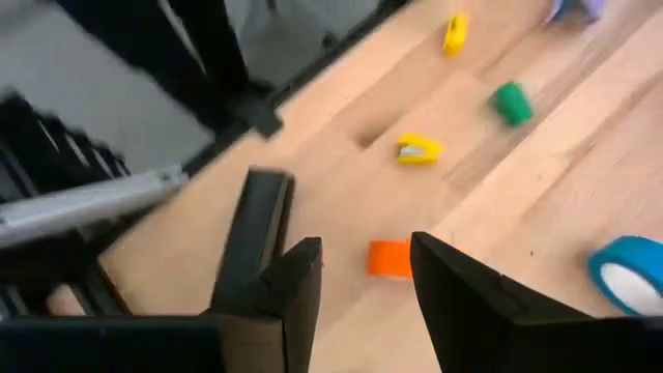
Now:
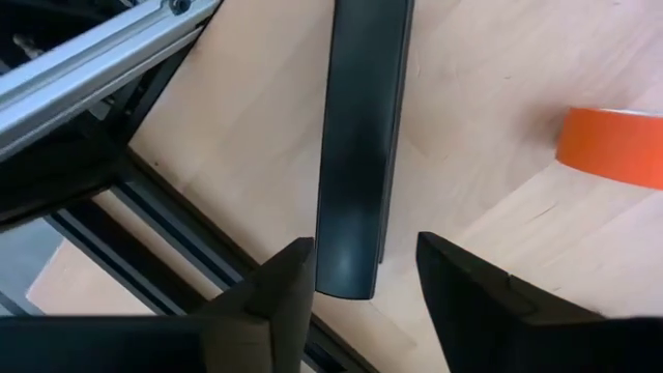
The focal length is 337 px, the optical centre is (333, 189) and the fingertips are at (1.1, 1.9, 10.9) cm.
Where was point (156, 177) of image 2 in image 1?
[109, 283]
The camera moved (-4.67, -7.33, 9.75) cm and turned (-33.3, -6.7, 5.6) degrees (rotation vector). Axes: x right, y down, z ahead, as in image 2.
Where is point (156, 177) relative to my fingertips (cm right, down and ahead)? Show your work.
In image 1: (109, 283)
Lens distortion: small
Without the rotation = (109, 283) rotated by (33.3, 6.7, -5.6) degrees = (163, 101)
Shift in y = 101 - 177 = -76 px
Pixels from centre = 101 - 189 = -88 px
Depth = (focal length · move down - pixels from centre · move ahead) / shift = (337 · (-7.33) - (-88) · 9.75) / (-76) = (-2470.21 - (-858)) / (-76) = -1612.21 / (-76) = 21.2 cm
Right of the camera = (x - centre x) · depth / focal length = (156 - 333) · 21.2 / 337 = -11.1 cm
Down from the camera = (y - centre y) · depth / focal length = (177 - 189) · 21.2 / 337 = -0.8 cm
From the fingertips = (right, down, depth) - fingertips = (-11.1, -0.8, 21.2) - (1.1, 1.9, 10.9) = (-12.2, -2.7, 10.3) cm
Would the fingertips close on that exact spot? no
